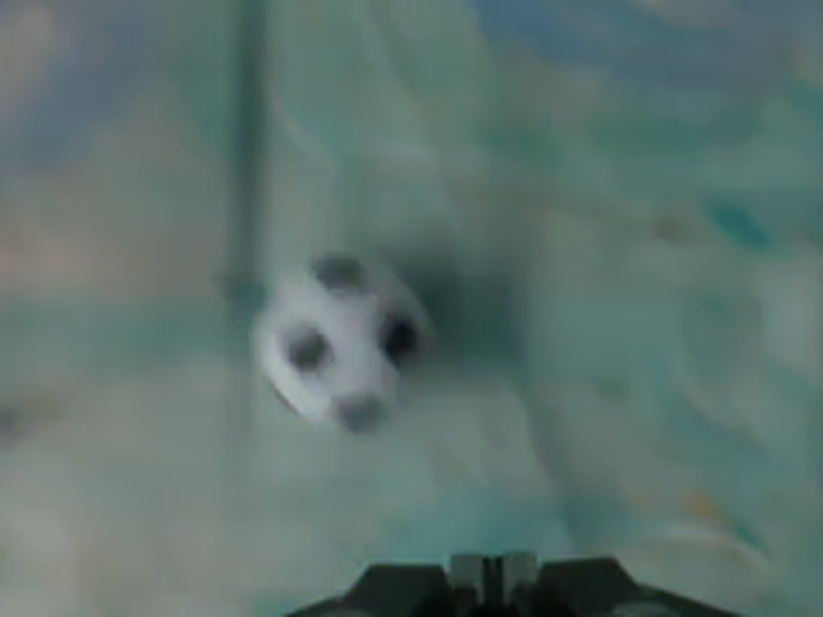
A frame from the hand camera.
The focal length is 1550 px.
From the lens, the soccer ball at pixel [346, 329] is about 30.6 cm away.
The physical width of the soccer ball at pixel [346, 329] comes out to 3.0 cm.
